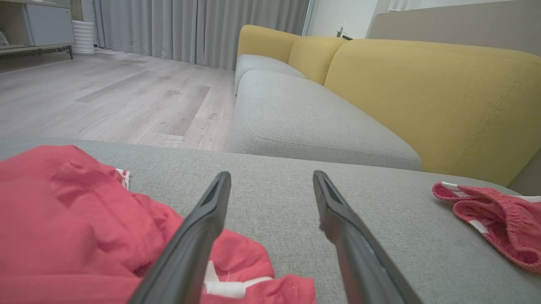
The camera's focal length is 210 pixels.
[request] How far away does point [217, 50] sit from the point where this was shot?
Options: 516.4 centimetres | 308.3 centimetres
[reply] 308.3 centimetres
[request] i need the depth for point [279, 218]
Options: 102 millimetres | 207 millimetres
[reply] 207 millimetres
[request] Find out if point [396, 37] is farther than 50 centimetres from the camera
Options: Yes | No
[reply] Yes
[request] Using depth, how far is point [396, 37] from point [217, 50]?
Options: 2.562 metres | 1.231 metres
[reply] 2.562 metres
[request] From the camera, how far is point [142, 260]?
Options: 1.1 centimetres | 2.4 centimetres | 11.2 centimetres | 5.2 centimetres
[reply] 11.2 centimetres
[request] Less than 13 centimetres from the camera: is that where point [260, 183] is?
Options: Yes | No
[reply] No
